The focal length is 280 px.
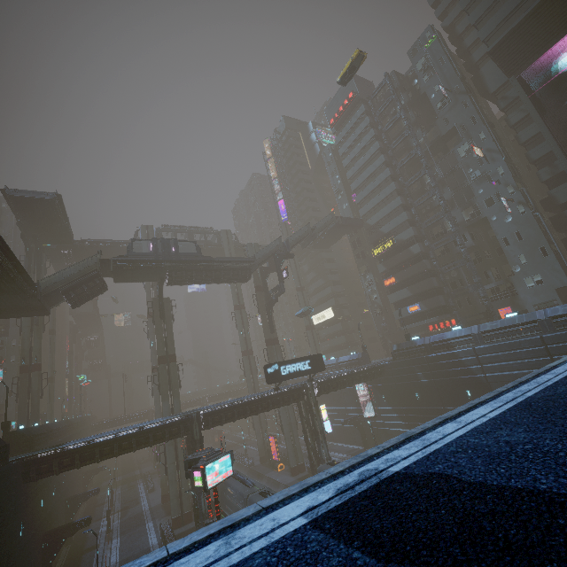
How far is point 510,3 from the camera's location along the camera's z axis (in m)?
32.8

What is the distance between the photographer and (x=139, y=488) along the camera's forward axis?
5031cm

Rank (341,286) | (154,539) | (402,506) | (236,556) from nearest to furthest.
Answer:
1. (236,556)
2. (402,506)
3. (154,539)
4. (341,286)

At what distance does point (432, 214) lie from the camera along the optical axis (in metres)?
47.6

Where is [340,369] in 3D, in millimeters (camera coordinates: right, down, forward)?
(9958, 15053, 49406)

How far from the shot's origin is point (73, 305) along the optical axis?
31.4 meters

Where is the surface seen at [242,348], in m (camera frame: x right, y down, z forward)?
(-7.77, 12.28, 53.47)

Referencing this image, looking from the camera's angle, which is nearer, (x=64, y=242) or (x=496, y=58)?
(x=496, y=58)

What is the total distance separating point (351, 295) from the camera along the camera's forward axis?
7019cm

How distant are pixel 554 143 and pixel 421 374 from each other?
30.7 metres

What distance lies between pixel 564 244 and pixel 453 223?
12.4 meters

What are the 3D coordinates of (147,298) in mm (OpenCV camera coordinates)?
(-23445, 2520, 48875)

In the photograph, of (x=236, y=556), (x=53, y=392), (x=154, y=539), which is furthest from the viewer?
(x=53, y=392)

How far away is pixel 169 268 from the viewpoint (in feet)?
118

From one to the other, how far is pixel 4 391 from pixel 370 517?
7140 cm

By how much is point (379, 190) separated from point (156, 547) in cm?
5865

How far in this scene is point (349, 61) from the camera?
35.9 meters

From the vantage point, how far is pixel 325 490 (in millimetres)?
4156

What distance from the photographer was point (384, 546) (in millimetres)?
2691

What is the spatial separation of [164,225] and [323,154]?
40.0 metres

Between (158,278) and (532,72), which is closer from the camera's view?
(158,278)

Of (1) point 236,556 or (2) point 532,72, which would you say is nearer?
(1) point 236,556

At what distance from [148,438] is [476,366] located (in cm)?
3322
